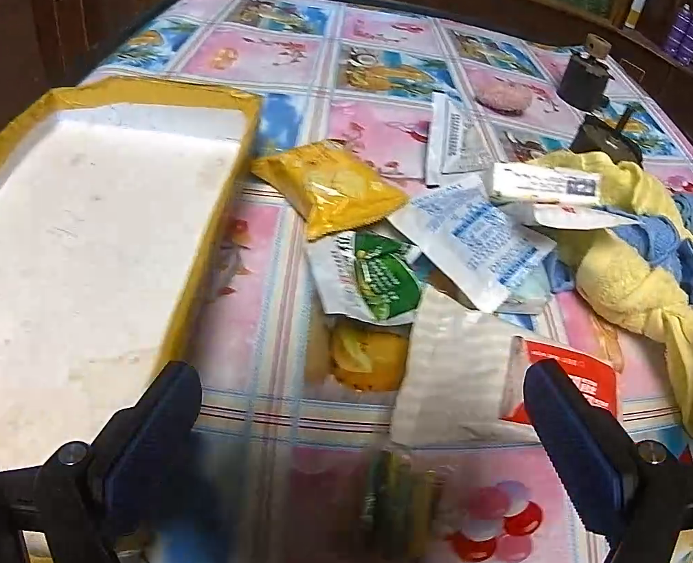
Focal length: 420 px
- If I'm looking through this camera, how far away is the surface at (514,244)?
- 0.211 m
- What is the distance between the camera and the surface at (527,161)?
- 0.333 m
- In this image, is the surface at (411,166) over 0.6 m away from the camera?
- No
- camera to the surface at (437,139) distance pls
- 0.290 m
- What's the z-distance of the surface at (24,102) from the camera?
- 1.137 m
